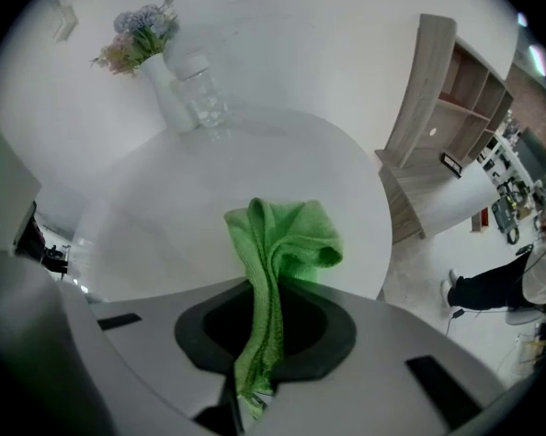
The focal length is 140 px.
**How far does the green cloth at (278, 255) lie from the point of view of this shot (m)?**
Roughly 0.101 metres from the viewpoint.

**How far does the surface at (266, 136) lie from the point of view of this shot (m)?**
Roughly 0.206 metres from the viewpoint.

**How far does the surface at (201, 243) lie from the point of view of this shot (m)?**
Roughly 0.147 metres from the viewpoint.

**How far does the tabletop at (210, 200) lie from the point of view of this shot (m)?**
Roughly 0.171 metres from the viewpoint.

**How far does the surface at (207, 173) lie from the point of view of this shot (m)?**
Roughly 0.196 metres from the viewpoint.

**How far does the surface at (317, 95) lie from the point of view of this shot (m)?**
Roughly 0.338 metres from the viewpoint.

